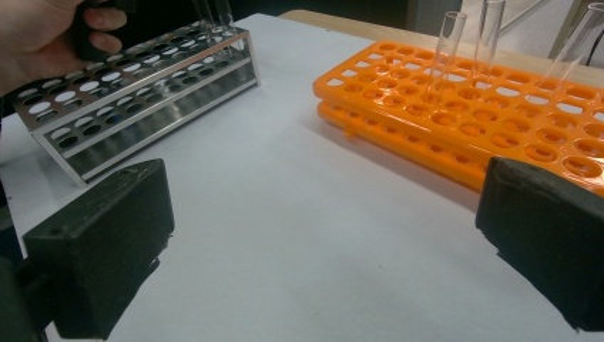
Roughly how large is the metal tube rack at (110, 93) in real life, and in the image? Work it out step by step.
Real size ≈ 23.6 cm
Edge pixels: (40, 144), (239, 30)
Apparent size = √((239 − 40)² + (144 − 30)²) = 229 px
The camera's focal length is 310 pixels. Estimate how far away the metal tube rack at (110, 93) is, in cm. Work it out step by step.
Depth = focal length × real size / apparent size = 310 × 23.6 / 229 = 31.9 cm
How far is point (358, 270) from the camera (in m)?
0.21
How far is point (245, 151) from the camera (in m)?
0.32
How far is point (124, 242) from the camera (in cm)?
6.7
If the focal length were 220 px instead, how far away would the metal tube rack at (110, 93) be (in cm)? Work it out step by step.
Depth = focal length × real size / apparent size = 220 × 23.6 / 229 = 22.7 cm
